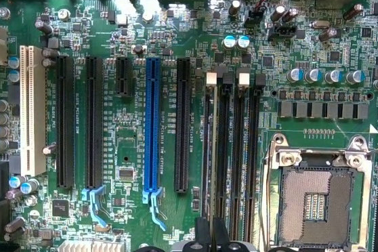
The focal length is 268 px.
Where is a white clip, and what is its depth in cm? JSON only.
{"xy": [210, 79], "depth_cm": 16.8}
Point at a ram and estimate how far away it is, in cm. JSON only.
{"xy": [209, 157], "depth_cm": 18.9}
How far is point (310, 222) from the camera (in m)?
0.190
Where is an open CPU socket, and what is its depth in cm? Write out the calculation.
Location: (315, 207)
Endpoints: (261, 197), (370, 202)
Size in the image = sqrt((370 - 261)^2 + (202 - 197)^2) = 109 px
Physical size: about 7.8 cm
Distance from the camera = focal length * physical size / size in the image = 268 * 7.8 / 109 = 19.2 cm
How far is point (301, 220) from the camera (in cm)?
19.0
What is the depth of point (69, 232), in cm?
19.5
